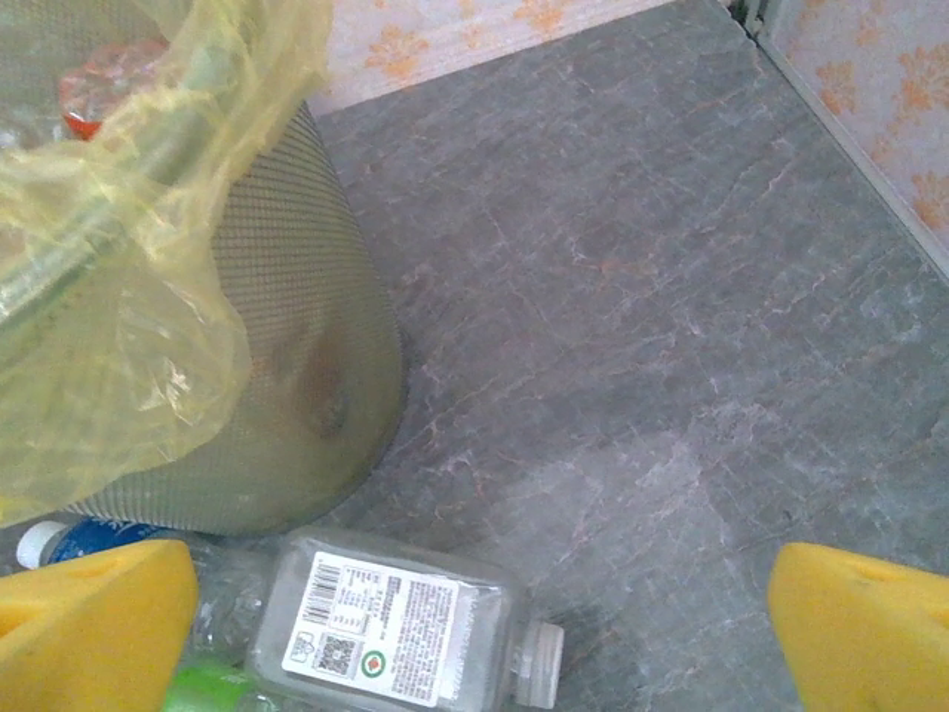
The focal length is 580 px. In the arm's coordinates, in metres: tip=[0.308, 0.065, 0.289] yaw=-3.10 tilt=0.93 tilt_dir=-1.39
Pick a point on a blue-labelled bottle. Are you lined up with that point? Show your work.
Blue-labelled bottle: pixel (60, 542)
Spot straight below the gripper: (568, 621)
Gap right in the image ≈ -0.296 m
Gap up in the image ≈ 0.041 m
Image right, in the arm's axes = (cos(yaw), sin(yaw)) = (cos(-3.10), sin(-3.10)) = (-0.999, -0.042)
Image up, in the arm's axes = (-sin(yaw), cos(yaw)) = (0.042, -0.999)
Move = gap right × image right + gap up × image up = -0.296 × (-0.999, -0.042) + 0.041 × (0.042, -0.999) = (0.297, -0.029) m
Target = tip + move = (0.308, 0.065) + (0.297, -0.029) = (0.605, 0.036) m
Length of the move = √(0.297² + (-0.029)²) = 0.298 m
Lined up (within 0.02 m)? 0.298 ≥ 0.02, so no
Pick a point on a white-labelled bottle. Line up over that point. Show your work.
White-labelled bottle: pixel (387, 625)
Spot straight below the gripper: (568, 621)
Gap right in the image ≈ -0.091 m
Gap up in the image ≈ -0.003 m
Image right, in the arm's axes = (cos(yaw), sin(yaw)) = (cos(-3.10), sin(-3.10)) = (-0.999, -0.042)
Image up, in the arm's axes = (-sin(yaw), cos(yaw)) = (0.042, -0.999)
Move = gap right × image right + gap up × image up = -0.091 × (-0.999, -0.042) + (-0.003) × (0.042, -0.999) = (0.091, 0.007) m
Target = tip + move = (0.308, 0.065) + (0.091, 0.007) = (0.399, 0.072) m
Length of the move = √(0.091² + 0.007²) = 0.091 m
Already lined up (within 0.02 m)? 0.091 ≥ 0.02, so no
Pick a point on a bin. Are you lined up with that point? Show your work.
Bin: pixel (283, 373)
Spot straight below the gripper: (568, 621)
Gap right in the image ≈ -0.107 m
Gap up in the image ≈ 0.094 m
Image right, in the arm's axes = (cos(yaw), sin(yaw)) = (cos(-3.10), sin(-3.10)) = (-0.999, -0.042)
Image up, in the arm's axes = (-sin(yaw), cos(yaw)) = (0.042, -0.999)
Move = gap right × image right + gap up × image up = -0.107 × (-0.999, -0.042) + 0.094 × (0.042, -0.999) = (0.111, -0.089) m
Target = tip + move = (0.308, 0.065) + (0.111, -0.089) = (0.419, -0.024) m
Length of the move = √(0.111² + (-0.089)²) = 0.142 m
Lined up (within 0.02 m)? 0.142 ≥ 0.02, so no
